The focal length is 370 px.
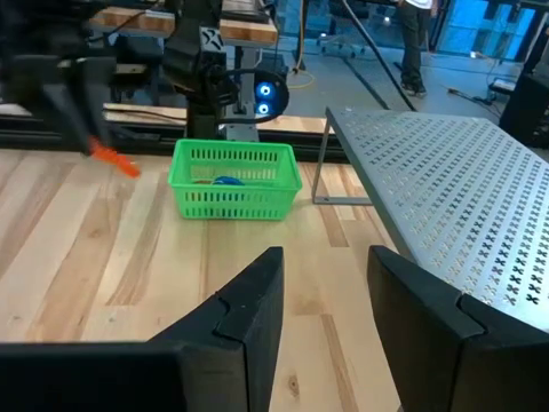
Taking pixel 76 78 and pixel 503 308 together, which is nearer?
pixel 503 308

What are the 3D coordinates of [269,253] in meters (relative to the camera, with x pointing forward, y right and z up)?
(0.101, -0.001, -0.013)

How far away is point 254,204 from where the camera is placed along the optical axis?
1.472ft

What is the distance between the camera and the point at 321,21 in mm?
4285

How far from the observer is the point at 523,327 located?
0.059 meters

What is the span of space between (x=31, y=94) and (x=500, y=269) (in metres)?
0.351

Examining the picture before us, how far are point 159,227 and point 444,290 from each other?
40.2 cm

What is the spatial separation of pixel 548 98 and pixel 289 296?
328.3cm

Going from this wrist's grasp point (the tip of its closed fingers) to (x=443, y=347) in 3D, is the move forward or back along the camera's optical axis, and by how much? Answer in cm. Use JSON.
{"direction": "back", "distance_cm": 4.6}

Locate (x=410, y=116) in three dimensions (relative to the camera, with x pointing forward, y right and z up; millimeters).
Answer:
(442, 165, 109)

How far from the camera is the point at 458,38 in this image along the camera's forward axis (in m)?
4.367

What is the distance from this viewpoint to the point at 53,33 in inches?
11.57

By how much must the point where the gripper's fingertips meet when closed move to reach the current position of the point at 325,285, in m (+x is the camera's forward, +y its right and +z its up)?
(0.282, 0.036, -0.065)

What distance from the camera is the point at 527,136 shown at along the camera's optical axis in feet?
9.499

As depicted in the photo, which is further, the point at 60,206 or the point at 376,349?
the point at 60,206

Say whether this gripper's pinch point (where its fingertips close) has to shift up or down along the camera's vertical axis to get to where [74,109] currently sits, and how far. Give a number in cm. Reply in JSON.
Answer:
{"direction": "up", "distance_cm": 9.5}

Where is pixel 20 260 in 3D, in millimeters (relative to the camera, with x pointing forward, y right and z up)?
(380, -249, -53)

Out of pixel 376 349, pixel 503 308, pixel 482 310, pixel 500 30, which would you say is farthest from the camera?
pixel 500 30

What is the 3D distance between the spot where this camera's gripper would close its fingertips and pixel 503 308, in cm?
15.3

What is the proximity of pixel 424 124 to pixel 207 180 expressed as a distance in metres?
0.294

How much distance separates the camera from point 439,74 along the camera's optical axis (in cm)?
430.7

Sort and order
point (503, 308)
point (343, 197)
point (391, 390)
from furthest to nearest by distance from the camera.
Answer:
point (343, 197)
point (391, 390)
point (503, 308)

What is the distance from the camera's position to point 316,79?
12.125 feet

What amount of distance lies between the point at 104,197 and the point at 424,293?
0.471 meters

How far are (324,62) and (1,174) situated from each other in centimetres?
422.3

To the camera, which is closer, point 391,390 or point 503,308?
point 503,308

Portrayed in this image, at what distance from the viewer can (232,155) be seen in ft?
1.685
